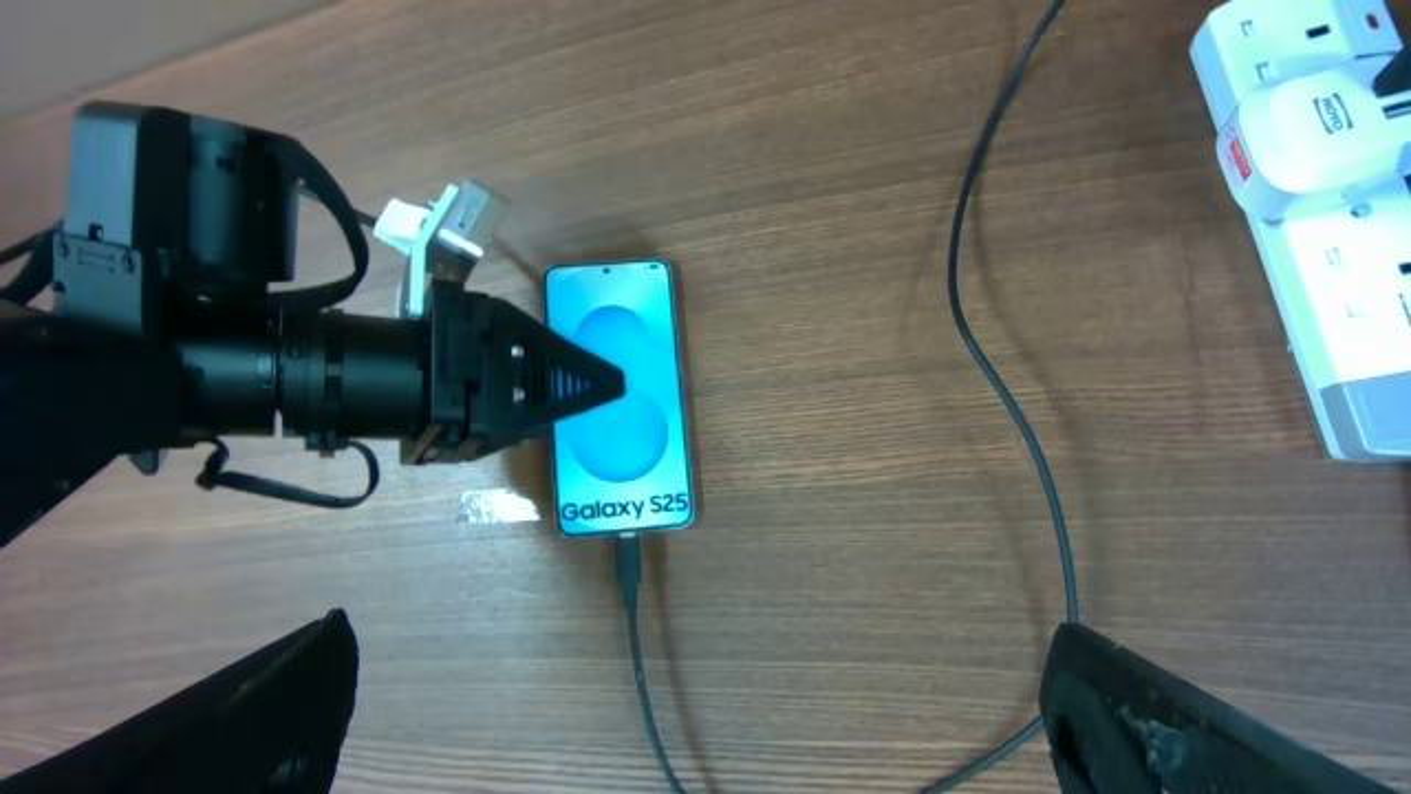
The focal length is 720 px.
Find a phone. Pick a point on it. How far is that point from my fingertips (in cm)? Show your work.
Where the fingertips would meet: pixel (697, 657), depth: about 9.5 cm
Phone: pixel (625, 484), depth: about 36.1 cm
Ahead = object depth - fingertip depth = 36.1 - 9.5 = 26.6 cm
Right of the fingertips: about -3.7 cm
Down from the fingertips: about 1.0 cm
Distance = sqrt(ahead^2 + right^2 + down^2) = sqrt(26.6^2 + (-3.7)^2 + 1.0^2) = 26.9 cm
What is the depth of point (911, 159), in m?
0.367
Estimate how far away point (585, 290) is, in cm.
38.3
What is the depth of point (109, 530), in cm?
49.6
